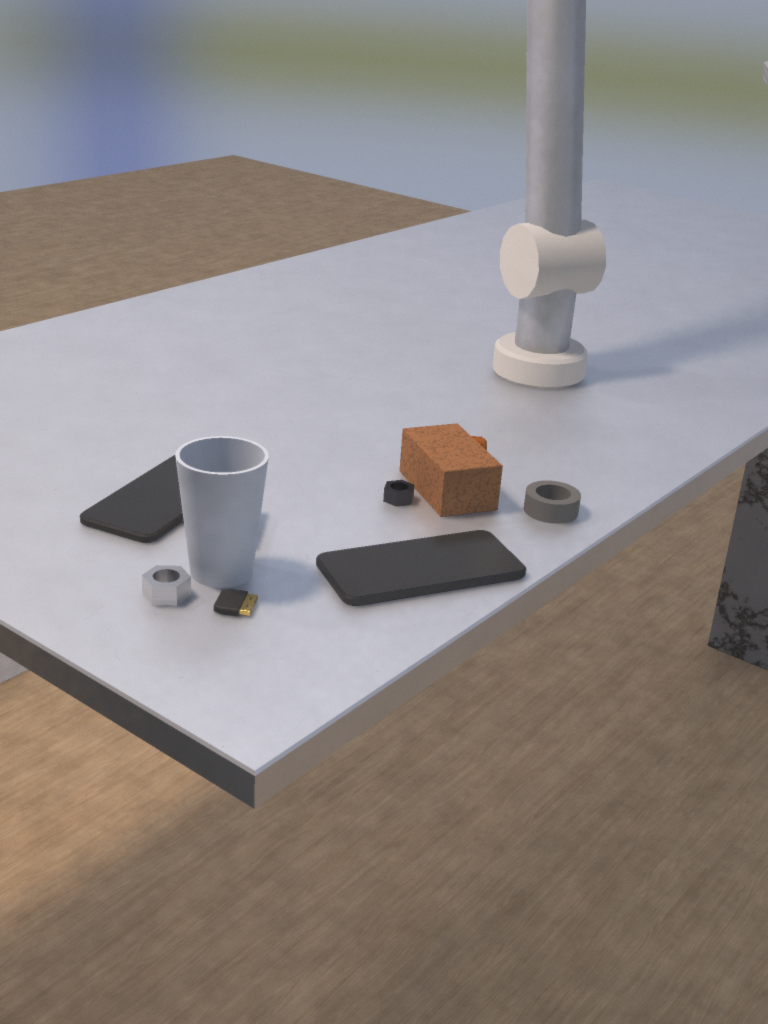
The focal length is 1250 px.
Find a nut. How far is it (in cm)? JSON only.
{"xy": [166, 585], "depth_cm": 94.0}
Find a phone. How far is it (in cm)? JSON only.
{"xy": [140, 506], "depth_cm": 107.2}
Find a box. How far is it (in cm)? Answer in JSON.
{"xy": [450, 469], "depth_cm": 109.1}
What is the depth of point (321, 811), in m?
2.15
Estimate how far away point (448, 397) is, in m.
1.37
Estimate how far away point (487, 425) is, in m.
1.30
